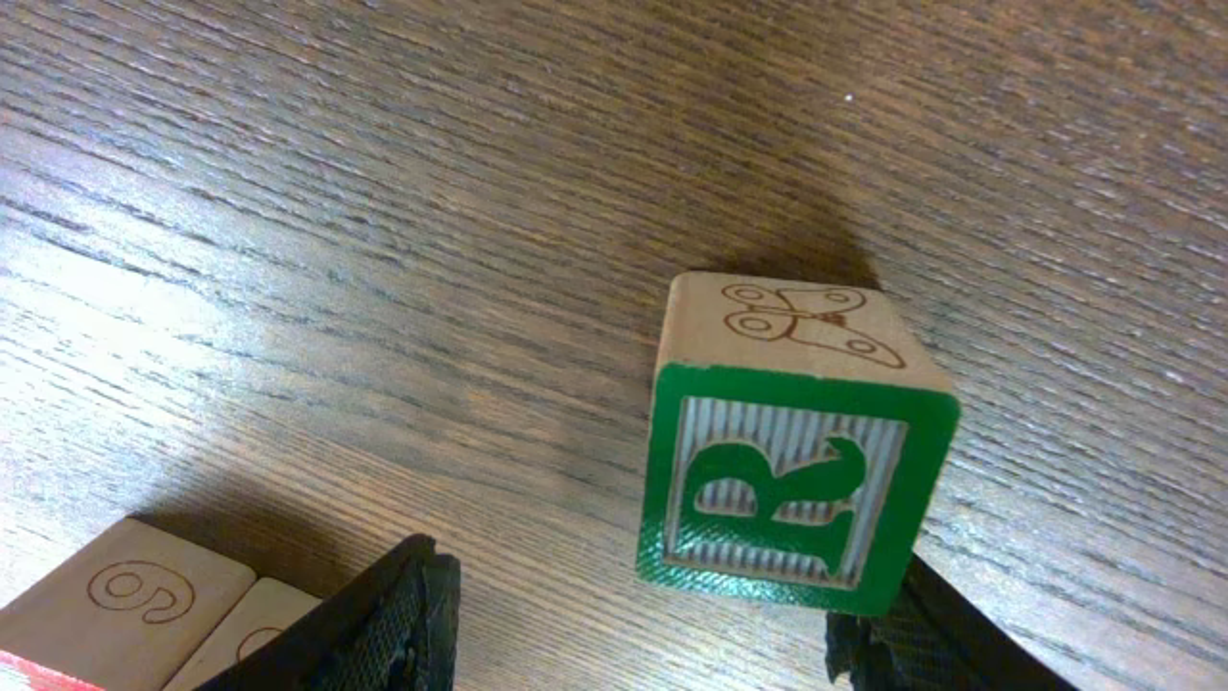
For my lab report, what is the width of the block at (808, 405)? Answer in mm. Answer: Something like 29 mm.
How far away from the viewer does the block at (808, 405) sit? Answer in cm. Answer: Roughly 6.1 cm.
